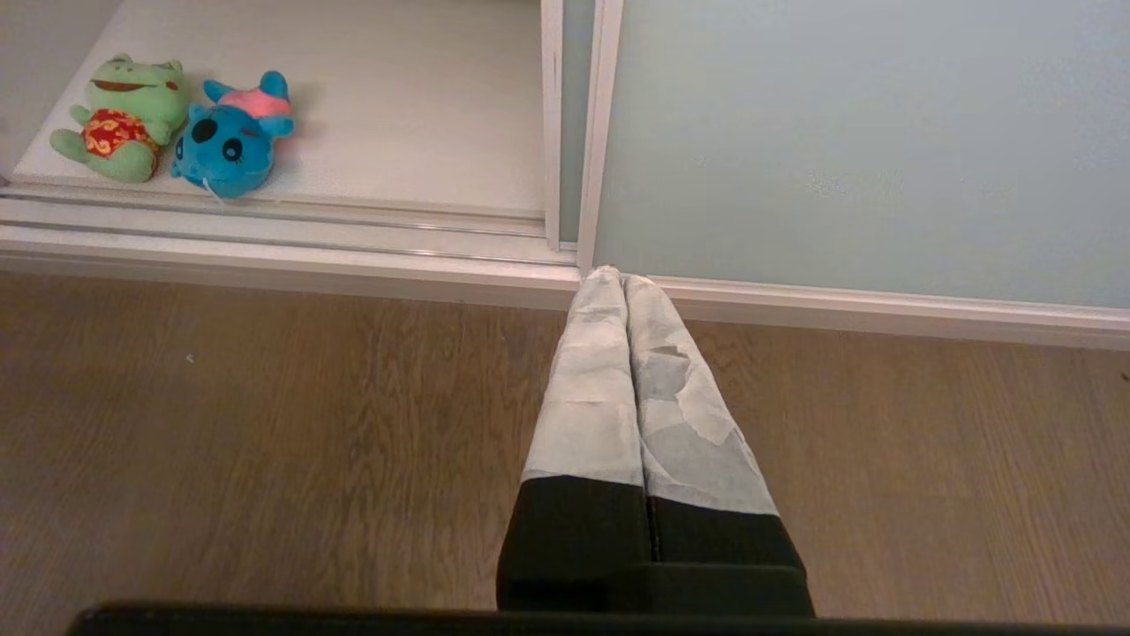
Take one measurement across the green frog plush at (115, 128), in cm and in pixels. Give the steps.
Physical size ≈ 16.2 cm
Opposite edges: (93, 168), (154, 64)
Size in pixels = √((154 - 93)² + (168 - 64)²) = 121 px
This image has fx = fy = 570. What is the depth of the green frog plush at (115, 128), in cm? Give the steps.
Depth = focal length · physical size / size in pixels = 570 · 16.2 / 121 = 76.3 cm
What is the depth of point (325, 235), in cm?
77.1
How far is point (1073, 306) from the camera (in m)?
0.779
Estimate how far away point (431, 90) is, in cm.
86.5
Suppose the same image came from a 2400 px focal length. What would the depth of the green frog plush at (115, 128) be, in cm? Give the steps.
Depth = focal length · physical size / size in pixels = 2400 · 16.2 / 121 = 321.3 cm
